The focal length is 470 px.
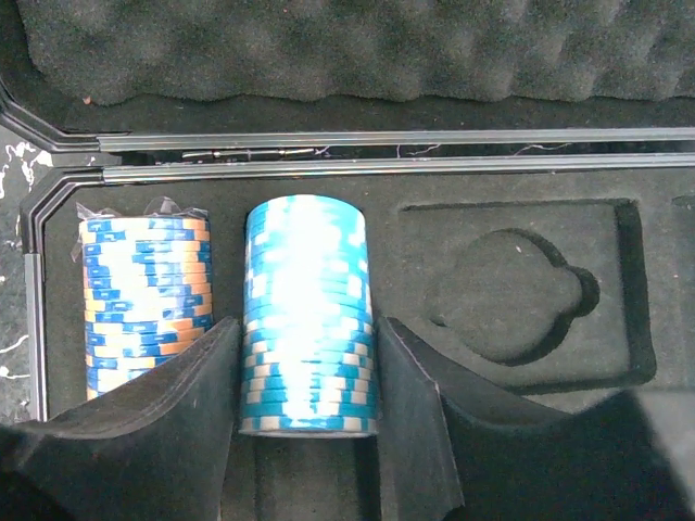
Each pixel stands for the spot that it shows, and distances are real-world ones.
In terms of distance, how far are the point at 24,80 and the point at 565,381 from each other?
0.206 meters

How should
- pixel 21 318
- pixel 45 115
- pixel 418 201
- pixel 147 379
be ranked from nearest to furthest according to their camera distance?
pixel 147 379
pixel 45 115
pixel 418 201
pixel 21 318

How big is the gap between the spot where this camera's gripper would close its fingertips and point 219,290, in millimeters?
31

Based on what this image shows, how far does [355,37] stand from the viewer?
0.149m

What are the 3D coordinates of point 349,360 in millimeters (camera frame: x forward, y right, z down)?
(126, 0, 27)

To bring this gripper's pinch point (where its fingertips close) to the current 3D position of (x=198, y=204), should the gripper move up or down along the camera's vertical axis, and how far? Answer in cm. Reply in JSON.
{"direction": "up", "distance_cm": 3.9}

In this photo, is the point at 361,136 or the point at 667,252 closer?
the point at 361,136

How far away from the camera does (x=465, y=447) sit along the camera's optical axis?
0.208 ft

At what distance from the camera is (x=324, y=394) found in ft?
0.393

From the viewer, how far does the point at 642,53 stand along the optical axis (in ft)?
0.563

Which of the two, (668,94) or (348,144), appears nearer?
(348,144)

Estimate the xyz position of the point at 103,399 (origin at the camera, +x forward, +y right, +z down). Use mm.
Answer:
(79, -43, 25)

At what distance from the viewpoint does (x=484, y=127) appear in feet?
0.553

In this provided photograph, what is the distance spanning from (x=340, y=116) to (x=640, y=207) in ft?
0.377

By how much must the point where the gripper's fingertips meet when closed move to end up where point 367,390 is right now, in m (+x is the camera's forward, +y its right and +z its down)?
(-0.020, 0.018, 0.015)

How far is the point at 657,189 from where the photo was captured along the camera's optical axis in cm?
18.0

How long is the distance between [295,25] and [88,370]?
121mm

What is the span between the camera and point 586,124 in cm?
17.6

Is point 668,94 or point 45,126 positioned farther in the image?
point 668,94

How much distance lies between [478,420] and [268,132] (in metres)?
0.115

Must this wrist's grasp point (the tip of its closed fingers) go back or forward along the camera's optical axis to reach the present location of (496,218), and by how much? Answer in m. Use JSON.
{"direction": "forward", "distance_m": 0.032}

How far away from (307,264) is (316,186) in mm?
37

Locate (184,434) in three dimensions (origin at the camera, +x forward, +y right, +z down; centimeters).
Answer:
(8.1, -2.9, 3.1)

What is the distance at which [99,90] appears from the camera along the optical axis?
0.471 ft

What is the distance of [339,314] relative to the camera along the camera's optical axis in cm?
12.9

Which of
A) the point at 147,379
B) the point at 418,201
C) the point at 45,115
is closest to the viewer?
the point at 147,379

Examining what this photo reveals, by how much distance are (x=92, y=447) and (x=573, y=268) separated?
0.595 feet
